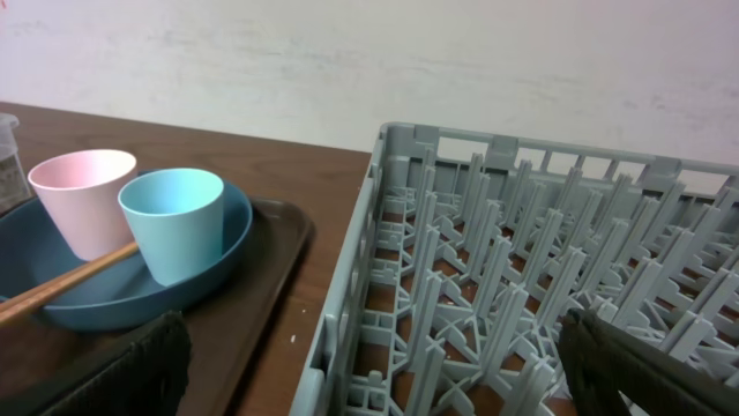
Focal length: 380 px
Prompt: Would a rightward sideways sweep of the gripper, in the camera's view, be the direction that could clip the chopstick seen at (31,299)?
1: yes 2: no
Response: 2

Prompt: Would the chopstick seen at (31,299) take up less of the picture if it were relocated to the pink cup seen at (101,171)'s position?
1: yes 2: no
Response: 1

